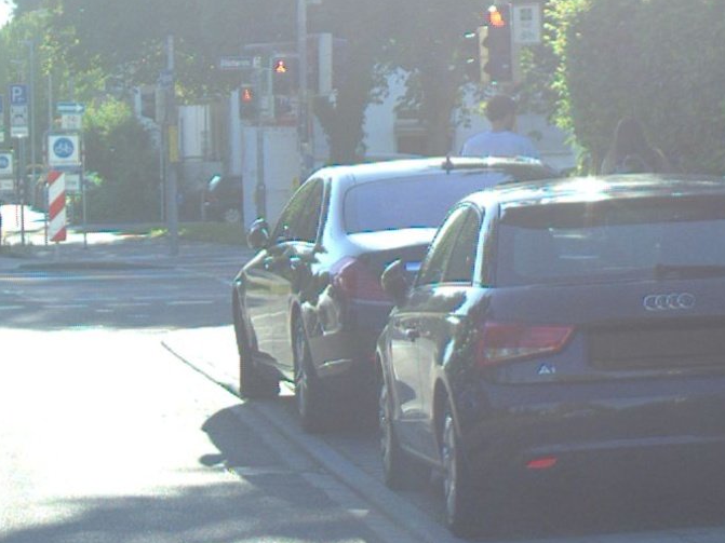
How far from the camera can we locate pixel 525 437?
47.2ft

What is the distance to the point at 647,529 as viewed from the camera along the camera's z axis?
50.1 ft

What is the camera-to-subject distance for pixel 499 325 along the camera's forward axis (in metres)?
14.6

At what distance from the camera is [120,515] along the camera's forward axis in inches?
641

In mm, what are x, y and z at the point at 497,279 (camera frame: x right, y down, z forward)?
(548, 30, 15130)

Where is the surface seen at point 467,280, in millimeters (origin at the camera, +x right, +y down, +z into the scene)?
(453, 39, 16170)

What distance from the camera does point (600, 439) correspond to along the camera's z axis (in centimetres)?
1437

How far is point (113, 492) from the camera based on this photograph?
1763cm

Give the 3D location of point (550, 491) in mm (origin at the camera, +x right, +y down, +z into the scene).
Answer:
(726, 848, 14451)

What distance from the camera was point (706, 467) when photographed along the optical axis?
47.2 feet

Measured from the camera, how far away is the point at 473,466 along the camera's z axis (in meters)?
15.2

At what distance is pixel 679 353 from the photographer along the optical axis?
14.5m
